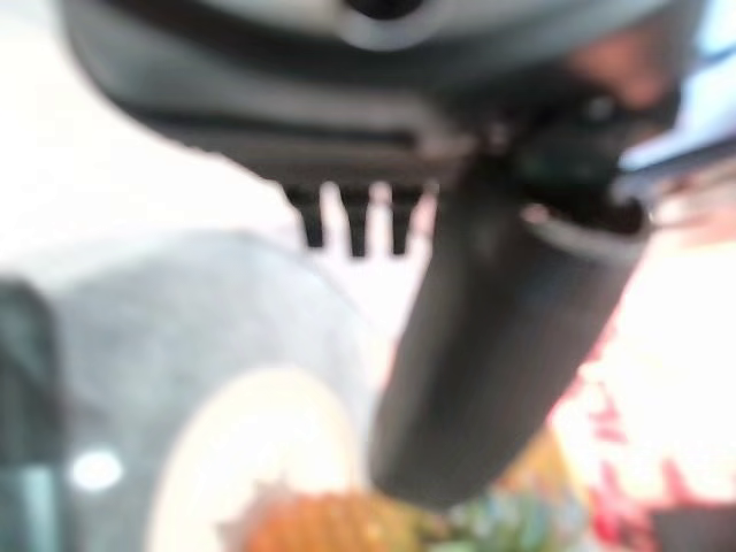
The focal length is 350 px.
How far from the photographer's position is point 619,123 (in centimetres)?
4.9

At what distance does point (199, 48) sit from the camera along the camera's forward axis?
0.04m

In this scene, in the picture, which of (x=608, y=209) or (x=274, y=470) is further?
(x=274, y=470)

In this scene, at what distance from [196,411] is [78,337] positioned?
63 millimetres

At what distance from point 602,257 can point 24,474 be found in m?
0.18

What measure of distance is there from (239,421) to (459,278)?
0.19m

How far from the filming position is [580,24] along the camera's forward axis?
0.128 ft

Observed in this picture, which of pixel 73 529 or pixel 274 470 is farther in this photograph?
pixel 274 470

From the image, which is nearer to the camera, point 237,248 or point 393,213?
point 393,213

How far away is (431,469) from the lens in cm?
8.8

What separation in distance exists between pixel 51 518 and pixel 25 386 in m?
0.05

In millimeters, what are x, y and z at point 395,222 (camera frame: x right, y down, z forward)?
(4, -26, 137)

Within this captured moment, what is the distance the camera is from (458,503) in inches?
3.75

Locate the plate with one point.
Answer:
(247,454)

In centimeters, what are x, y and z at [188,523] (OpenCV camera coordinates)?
(-9.2, 11.0, 16.4)

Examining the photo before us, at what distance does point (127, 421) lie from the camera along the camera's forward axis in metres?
0.15

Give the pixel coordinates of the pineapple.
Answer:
(327, 523)

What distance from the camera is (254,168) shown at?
66 mm

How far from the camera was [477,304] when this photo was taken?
0.06m
